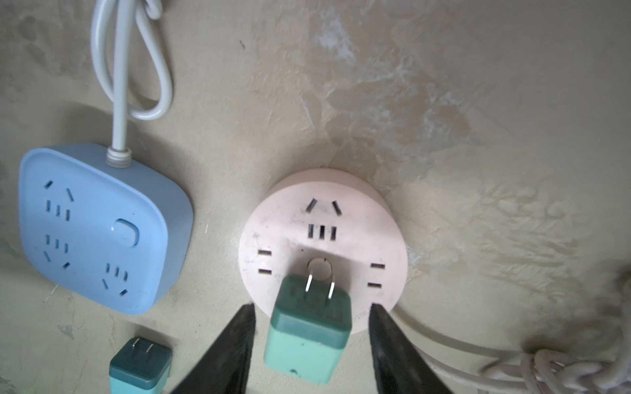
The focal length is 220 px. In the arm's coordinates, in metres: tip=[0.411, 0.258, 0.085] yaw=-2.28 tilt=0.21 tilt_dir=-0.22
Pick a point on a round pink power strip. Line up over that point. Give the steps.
Round pink power strip: at (323, 215)
Going straight down, the gripper lands at: (319, 269)
Gap right in the picture ≈ 0.002 m
Gap up in the picture ≈ 0.032 m
Picture right, in the arm's axes = (cos(yaw), sin(yaw)) = (cos(-2.28), sin(-2.28)) = (-0.651, -0.759)
Picture up, in the arm's axes = (-sin(yaw), cos(yaw)) = (0.759, -0.651)
Move = gap right · picture right + gap up · picture up = 0.002 · (-0.651, -0.759) + 0.032 · (0.759, -0.651) = (0.023, -0.022) m
Target = tip + move = (0.411, 0.258) + (0.023, -0.022) = (0.434, 0.236) m
Distance to move = √(0.023² + (-0.022)²) = 0.032 m
Already lined up (within 0.02 m)? 0.032 ≥ 0.02, so no
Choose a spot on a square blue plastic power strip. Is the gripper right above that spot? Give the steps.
Square blue plastic power strip: at (106, 220)
Going straight down, the gripper lands at: (319, 269)
Gap right in the picture ≈ -0.130 m
Gap up in the picture ≈ 0.023 m
Picture right, in the arm's axes = (cos(yaw), sin(yaw)) = (cos(-2.28), sin(-2.28)) = (-0.651, -0.759)
Picture up, in the arm's axes = (-sin(yaw), cos(yaw)) = (0.759, -0.651)
Move = gap right · picture right + gap up · picture up = -0.130 · (-0.651, -0.759) + 0.023 · (0.759, -0.651) = (0.102, 0.084) m
Target = tip + move = (0.411, 0.258) + (0.102, 0.084) = (0.513, 0.342) m
Distance to move = √(0.102² + 0.084²) = 0.132 m
Lined up (within 0.02 m)? 0.132 ≥ 0.02, so no
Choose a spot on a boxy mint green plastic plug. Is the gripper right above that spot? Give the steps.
Boxy mint green plastic plug: at (312, 322)
Going straight down, the gripper lands at: (319, 269)
Gap right in the picture ≈ -0.001 m
Gap up in the picture ≈ -0.014 m
Picture right, in the arm's axes = (cos(yaw), sin(yaw)) = (cos(-2.28), sin(-2.28)) = (-0.651, -0.759)
Picture up, in the arm's axes = (-sin(yaw), cos(yaw)) = (0.759, -0.651)
Move = gap right · picture right + gap up · picture up = -0.001 · (-0.651, -0.759) + (-0.014) · (0.759, -0.651) = (-0.010, 0.010) m
Target = tip + move = (0.411, 0.258) + (-0.010, 0.010) = (0.401, 0.268) m
Distance to move = √((-0.010)² + 0.010²) = 0.014 m
Lined up (within 0.02 m)? 0.014 < 0.02, so yes
